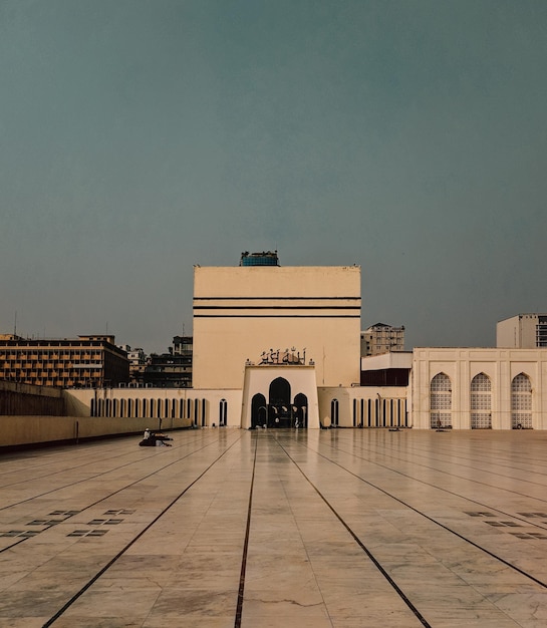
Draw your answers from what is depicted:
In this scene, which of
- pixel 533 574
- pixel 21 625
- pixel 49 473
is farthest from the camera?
pixel 49 473

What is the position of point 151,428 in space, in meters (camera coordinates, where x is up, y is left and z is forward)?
(-9.16, 9.76, 58.09)

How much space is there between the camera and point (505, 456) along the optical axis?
99.3 ft

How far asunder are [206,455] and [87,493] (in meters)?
13.9

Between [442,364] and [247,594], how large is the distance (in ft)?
232

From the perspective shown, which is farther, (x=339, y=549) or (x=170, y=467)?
(x=170, y=467)

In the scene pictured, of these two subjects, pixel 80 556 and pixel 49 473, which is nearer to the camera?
pixel 80 556

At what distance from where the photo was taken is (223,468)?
22391mm

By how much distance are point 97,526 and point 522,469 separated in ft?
53.1

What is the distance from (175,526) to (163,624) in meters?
5.07

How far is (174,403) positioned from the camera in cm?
7969

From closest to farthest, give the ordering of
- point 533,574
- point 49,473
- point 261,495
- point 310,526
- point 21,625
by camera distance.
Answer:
point 21,625, point 533,574, point 310,526, point 261,495, point 49,473

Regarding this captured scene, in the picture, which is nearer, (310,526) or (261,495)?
(310,526)

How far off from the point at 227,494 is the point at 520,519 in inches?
240

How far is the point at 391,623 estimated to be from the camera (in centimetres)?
604

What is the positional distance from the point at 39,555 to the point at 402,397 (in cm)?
7292

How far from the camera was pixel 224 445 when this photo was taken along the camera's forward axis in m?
37.9

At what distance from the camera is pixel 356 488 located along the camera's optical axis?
16.8 metres

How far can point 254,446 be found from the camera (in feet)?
123

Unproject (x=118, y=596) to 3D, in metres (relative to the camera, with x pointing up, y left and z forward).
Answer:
(-2.67, 1.46, 6.88)

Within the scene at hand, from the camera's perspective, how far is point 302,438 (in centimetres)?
4881

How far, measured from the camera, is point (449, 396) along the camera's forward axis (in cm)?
7556

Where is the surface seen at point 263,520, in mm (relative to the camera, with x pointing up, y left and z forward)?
(-3311, 161, 11695)
